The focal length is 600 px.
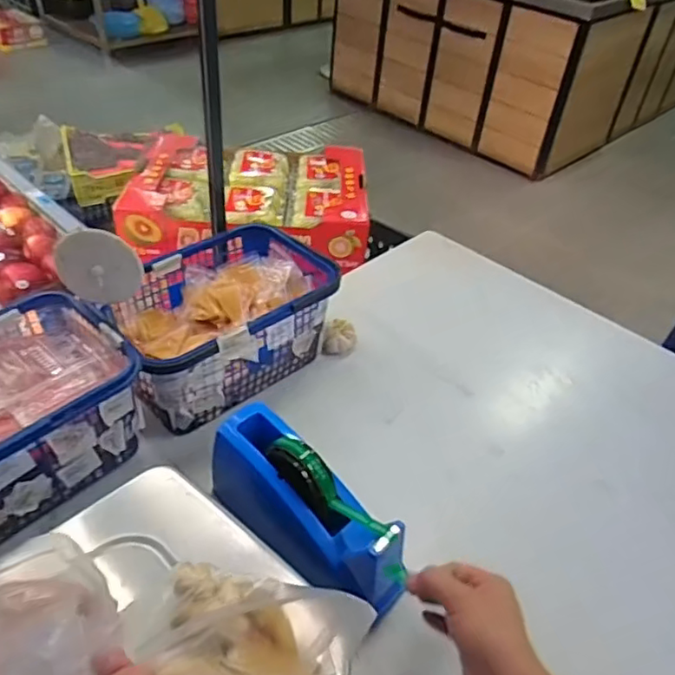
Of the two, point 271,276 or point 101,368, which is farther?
point 271,276

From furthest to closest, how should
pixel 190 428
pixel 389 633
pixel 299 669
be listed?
pixel 190 428
pixel 389 633
pixel 299 669

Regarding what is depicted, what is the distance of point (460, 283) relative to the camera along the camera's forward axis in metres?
1.024

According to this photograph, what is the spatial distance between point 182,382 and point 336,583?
25.6 cm

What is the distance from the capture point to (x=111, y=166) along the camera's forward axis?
7.276 feet

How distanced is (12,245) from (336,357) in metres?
0.877

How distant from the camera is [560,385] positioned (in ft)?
2.731

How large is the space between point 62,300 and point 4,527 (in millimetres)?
237

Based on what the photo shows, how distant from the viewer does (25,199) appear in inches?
63.59

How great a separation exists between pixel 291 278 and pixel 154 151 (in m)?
0.744

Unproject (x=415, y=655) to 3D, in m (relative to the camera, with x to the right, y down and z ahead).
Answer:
(0.067, 0.275, 0.520)

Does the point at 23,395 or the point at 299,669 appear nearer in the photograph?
the point at 299,669

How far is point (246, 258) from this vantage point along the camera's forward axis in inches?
32.43

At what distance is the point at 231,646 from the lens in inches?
13.99

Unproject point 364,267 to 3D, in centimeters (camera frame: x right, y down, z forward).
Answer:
(4.8, -12.2, 105.0)

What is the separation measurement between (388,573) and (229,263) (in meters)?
0.469

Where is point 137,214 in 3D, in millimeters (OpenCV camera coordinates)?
(-388, -238, 1165)

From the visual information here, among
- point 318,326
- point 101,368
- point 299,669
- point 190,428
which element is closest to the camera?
point 299,669

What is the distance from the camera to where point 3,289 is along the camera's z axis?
1238 mm

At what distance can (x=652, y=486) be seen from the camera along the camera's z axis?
2.530 ft

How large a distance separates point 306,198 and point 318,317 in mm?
586

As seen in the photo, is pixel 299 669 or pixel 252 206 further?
pixel 252 206

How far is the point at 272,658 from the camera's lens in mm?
359
